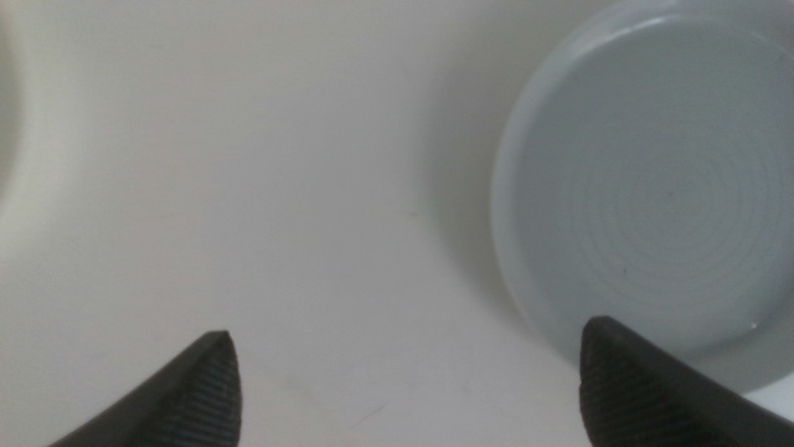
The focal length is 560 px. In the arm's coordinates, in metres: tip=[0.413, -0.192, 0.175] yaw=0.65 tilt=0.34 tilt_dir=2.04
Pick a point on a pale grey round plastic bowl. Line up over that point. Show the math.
Pale grey round plastic bowl: at (643, 191)
Going straight down, the gripper lands at: (392, 275)
Error right in the image ~ 0.114 m
Error up in the image ~ 0.033 m
Image right, in the arm's axes = (cos(yaw), sin(yaw)) = (cos(0.65), sin(0.65)) = (0.796, 0.605)
Image up, in the arm's axes = (-sin(yaw), cos(yaw)) = (-0.605, 0.796)
Move = error right * image right + error up * image up = 0.114 * (0.796, 0.605) + 0.033 * (-0.605, 0.796) = (0.071, 0.095) m
Target = tip + move = (0.413, -0.192) + (0.071, 0.095) = (0.484, -0.097) m
Distance to move = sqrt(0.071**2 + 0.095**2) = 0.119 m
Lined up already (within 0.02 m)? 0.119 >= 0.02, so no
